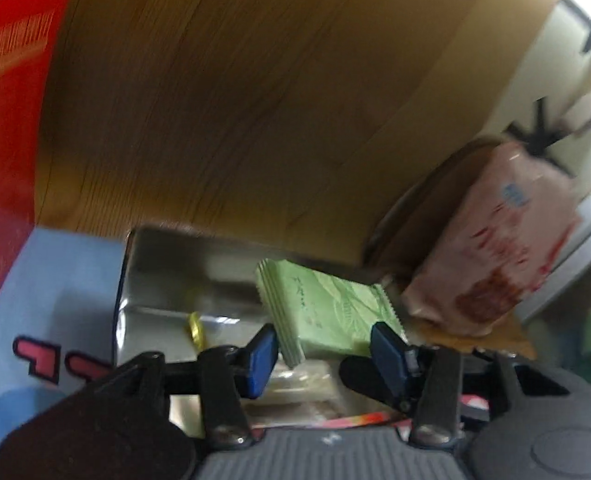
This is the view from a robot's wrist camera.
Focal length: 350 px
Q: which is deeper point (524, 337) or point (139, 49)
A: Point (524, 337).
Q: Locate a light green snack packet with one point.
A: (327, 308)
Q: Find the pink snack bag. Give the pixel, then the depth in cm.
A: (494, 258), 33.4cm
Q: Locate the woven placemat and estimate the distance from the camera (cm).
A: There isn't a woven placemat in this view.
